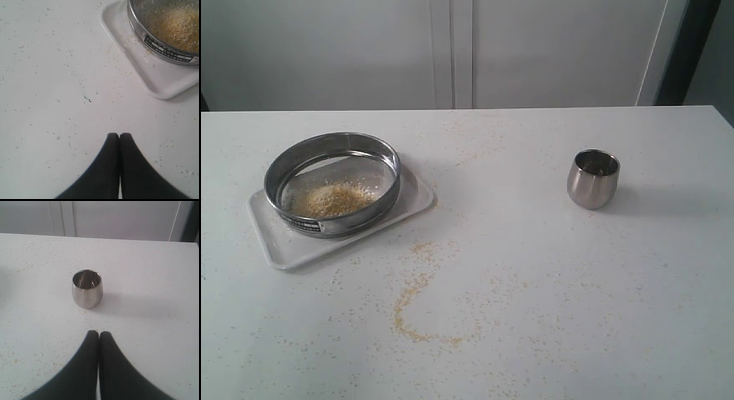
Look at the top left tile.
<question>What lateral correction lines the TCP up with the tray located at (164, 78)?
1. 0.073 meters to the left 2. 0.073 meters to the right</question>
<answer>2</answer>
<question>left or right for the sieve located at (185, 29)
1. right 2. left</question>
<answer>1</answer>
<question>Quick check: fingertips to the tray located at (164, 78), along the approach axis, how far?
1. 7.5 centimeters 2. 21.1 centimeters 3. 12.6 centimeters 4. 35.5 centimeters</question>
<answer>2</answer>
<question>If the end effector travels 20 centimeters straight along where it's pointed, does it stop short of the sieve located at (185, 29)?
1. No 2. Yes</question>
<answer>2</answer>
